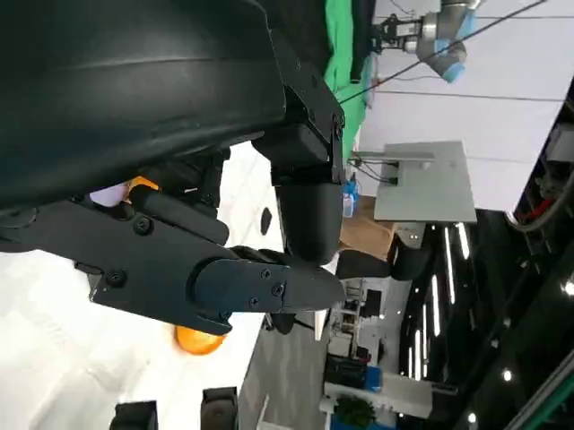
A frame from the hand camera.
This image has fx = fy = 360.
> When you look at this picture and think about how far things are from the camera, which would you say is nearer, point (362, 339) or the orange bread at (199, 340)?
The orange bread at (199, 340).
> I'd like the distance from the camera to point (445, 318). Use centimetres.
Approx. 531.1 cm.
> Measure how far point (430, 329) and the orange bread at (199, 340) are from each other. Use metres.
Approx. 5.836 m.
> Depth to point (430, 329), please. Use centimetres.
Approx. 552.2 cm.
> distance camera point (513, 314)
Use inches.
Approx. 136.0 in.
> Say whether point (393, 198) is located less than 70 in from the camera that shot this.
Yes.
